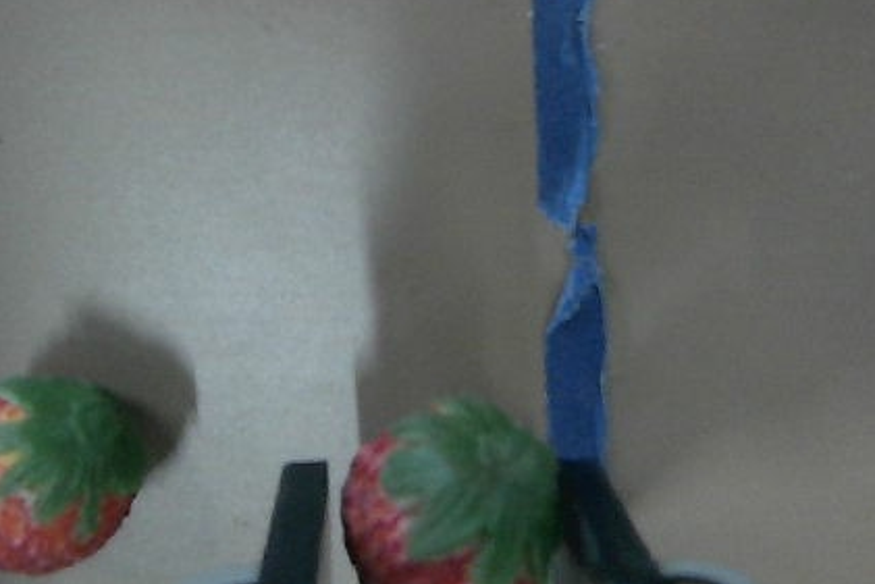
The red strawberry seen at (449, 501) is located 3 centimeters from the end effector's fingertips.
